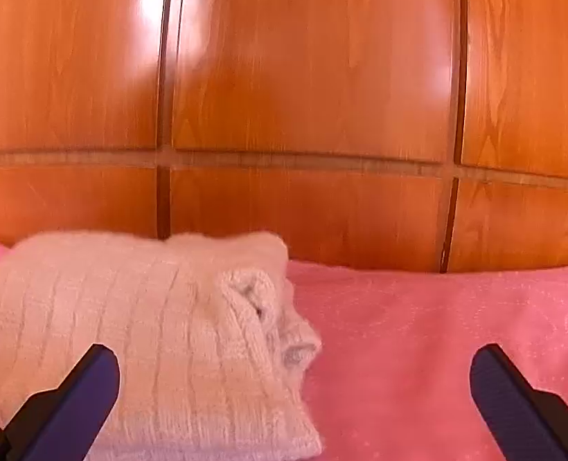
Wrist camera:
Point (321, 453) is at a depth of 0.246 m.
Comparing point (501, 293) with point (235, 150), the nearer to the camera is point (501, 293).
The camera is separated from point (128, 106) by 0.526 m.
